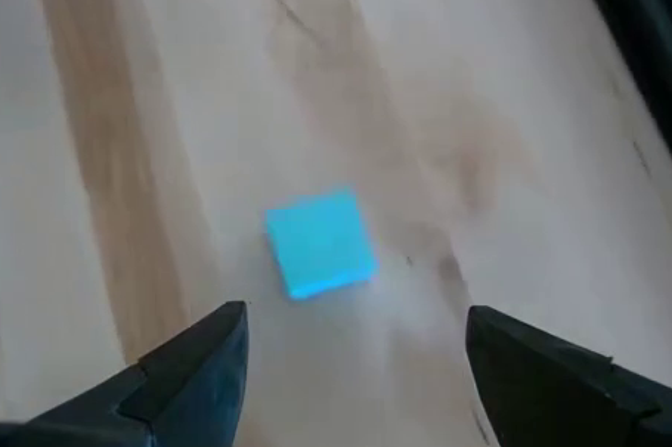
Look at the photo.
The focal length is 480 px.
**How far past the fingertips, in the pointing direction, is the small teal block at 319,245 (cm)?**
Approximately 6 cm

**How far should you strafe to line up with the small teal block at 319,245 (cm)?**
Left: 1 cm

